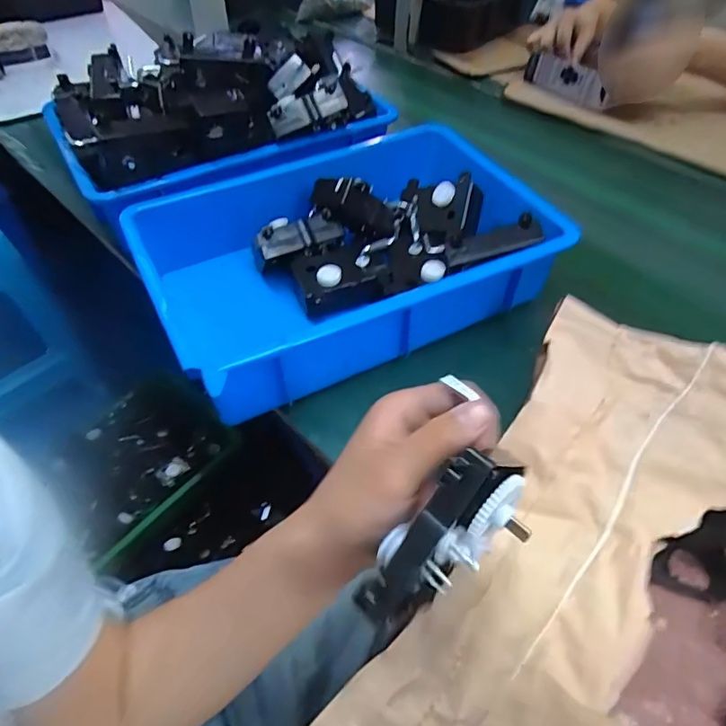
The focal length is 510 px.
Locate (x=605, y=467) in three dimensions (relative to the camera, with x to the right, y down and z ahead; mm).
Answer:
(192, 83, 405)

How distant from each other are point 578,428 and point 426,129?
1.437 feet

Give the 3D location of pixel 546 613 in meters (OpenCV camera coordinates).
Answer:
(0.130, 0.177, 0.360)

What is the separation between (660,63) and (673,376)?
0.744 meters

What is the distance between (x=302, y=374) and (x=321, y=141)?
0.360 m

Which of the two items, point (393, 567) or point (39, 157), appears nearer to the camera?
point (393, 567)

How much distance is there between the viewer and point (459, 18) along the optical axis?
1119 millimetres

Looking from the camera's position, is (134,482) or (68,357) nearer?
(134,482)

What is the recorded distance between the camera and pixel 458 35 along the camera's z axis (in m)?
1.164

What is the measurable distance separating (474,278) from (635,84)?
779 millimetres

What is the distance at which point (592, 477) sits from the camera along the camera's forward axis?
40.3 cm

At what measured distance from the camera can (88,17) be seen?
1313mm

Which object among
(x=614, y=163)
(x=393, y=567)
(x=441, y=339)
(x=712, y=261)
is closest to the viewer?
(x=393, y=567)

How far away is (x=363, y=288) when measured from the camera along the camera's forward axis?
1.807 feet

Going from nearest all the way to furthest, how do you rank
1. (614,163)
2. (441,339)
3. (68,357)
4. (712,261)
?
(441,339), (712,261), (614,163), (68,357)

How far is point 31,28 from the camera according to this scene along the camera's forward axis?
1.102m

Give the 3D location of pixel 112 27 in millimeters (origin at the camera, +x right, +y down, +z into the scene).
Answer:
(-661, -886, 1345)

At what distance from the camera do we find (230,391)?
17.31 inches

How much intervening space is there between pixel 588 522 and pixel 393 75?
102.5 cm

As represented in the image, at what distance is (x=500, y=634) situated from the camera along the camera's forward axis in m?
0.345

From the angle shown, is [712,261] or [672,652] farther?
[712,261]

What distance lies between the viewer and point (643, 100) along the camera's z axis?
1.010 m
